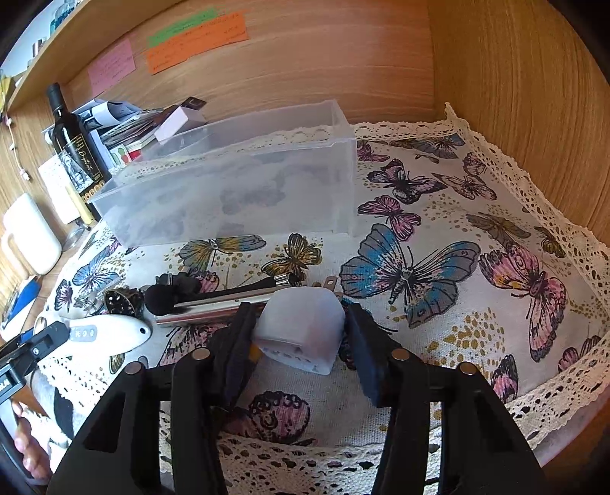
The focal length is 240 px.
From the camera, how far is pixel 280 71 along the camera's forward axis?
1.018 ft

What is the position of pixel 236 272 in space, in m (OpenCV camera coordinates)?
(-0.045, 0.014, 0.164)

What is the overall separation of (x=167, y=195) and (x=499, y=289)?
0.240 m

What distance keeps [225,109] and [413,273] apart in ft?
1.349

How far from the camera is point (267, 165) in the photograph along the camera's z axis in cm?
14.0

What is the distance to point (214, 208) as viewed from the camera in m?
0.170

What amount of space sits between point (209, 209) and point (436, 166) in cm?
24.4

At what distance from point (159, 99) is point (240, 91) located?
17.4 centimetres

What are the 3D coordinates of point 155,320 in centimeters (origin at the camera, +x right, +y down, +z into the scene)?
(-10.4, 4.9, 14.2)

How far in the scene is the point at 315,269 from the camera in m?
0.156

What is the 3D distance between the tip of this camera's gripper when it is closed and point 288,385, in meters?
0.040

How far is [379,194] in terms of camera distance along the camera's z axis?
204mm

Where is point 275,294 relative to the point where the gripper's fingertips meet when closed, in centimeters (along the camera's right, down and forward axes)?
(-1.2, -1.7, -2.2)

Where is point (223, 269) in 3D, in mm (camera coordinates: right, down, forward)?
(-56, 12, 168)

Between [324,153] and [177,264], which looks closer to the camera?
[324,153]

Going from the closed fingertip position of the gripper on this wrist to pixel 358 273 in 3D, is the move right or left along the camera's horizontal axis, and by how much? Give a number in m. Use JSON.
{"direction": "right", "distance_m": 0.037}

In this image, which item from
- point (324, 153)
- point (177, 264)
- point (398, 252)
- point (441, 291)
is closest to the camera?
point (441, 291)

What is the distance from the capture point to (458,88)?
8.65 inches

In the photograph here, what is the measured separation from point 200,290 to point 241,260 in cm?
3.8

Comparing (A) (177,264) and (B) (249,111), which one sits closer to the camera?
(A) (177,264)

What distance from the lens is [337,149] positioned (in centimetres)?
12.8

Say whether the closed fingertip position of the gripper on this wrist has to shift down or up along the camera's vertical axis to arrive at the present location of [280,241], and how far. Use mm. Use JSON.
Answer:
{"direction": "up", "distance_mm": 45}

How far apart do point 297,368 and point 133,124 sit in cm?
41.0

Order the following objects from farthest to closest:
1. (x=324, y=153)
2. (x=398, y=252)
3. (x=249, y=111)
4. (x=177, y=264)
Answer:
(x=249, y=111)
(x=177, y=264)
(x=398, y=252)
(x=324, y=153)

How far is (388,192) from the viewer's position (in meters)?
0.206

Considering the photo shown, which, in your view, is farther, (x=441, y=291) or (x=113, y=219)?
(x=113, y=219)

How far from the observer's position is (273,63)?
298 mm
